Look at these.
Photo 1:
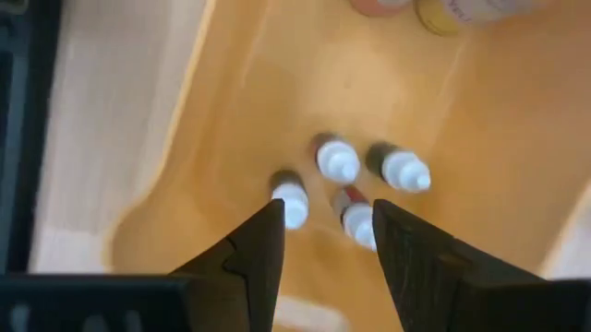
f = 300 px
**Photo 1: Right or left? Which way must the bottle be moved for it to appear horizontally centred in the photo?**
left

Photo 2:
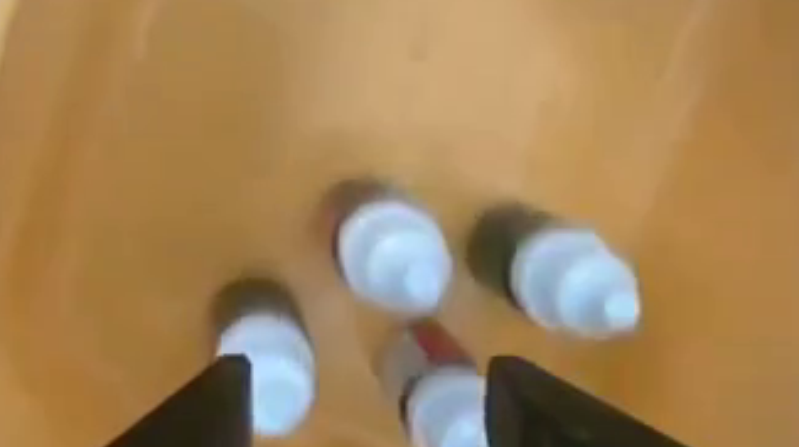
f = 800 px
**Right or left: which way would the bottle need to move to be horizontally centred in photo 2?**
left

